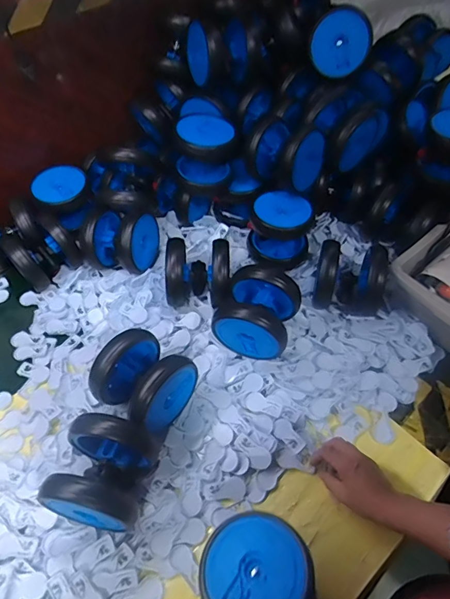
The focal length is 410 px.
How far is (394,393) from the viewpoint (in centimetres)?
72.9

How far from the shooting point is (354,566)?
0.58 metres

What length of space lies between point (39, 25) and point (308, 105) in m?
0.58

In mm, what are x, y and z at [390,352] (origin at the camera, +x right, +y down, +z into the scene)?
(311, 99, 767)

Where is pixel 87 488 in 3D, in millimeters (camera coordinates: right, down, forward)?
(-171, 236, 510)

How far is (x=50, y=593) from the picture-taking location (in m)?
0.56

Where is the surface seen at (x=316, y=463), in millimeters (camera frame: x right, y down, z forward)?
(146, 261, 650)

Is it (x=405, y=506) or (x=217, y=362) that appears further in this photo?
(x=217, y=362)

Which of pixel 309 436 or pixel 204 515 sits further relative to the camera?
pixel 309 436

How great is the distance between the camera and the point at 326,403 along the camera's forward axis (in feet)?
2.34

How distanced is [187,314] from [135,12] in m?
0.69

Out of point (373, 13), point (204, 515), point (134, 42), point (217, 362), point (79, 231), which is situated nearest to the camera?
point (204, 515)

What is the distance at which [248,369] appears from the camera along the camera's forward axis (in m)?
0.74

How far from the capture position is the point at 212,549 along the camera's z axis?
1.612ft

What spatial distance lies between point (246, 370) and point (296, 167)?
407 millimetres

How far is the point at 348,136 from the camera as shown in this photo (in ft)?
2.71

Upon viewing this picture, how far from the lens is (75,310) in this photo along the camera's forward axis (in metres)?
0.86

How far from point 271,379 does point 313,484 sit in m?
0.18

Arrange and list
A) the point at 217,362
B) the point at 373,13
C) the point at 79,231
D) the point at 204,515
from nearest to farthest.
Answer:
the point at 204,515, the point at 217,362, the point at 79,231, the point at 373,13

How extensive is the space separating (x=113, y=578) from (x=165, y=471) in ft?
0.50

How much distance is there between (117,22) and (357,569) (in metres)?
1.12

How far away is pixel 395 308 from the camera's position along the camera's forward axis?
800mm

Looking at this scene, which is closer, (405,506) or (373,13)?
(405,506)
